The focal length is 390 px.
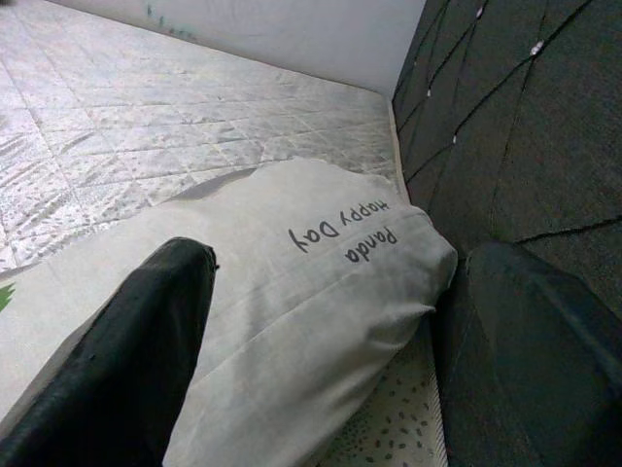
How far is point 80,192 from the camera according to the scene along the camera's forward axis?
24.45 inches

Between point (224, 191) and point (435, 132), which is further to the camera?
point (435, 132)

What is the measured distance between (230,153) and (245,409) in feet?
2.042

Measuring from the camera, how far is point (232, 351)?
11.44 inches

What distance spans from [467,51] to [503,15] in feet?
0.352

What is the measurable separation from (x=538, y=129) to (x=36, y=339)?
0.490 meters

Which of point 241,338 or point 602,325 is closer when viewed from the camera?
point 602,325

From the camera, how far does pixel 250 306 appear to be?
31.9 centimetres

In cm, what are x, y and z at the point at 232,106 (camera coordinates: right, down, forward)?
(-19.6, -30.9, 98.2)

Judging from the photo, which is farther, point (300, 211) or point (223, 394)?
point (300, 211)

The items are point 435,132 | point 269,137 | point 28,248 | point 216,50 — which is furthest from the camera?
point 216,50

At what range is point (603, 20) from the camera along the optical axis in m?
0.359

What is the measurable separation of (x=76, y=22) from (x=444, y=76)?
1.092 metres

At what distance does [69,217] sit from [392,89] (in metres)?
1.034

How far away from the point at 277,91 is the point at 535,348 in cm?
112.6

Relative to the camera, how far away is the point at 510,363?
84mm

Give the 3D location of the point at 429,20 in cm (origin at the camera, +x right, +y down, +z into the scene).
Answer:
(30.7, -54.4, 102.0)

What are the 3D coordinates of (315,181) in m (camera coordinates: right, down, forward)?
(0.005, -0.062, 0.501)

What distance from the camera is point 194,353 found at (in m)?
0.089

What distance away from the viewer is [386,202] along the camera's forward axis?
19.44 inches

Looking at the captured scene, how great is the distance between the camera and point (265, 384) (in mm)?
286

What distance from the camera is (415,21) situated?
1.158 m

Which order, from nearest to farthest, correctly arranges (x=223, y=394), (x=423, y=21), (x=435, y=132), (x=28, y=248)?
(x=223, y=394) < (x=28, y=248) < (x=435, y=132) < (x=423, y=21)
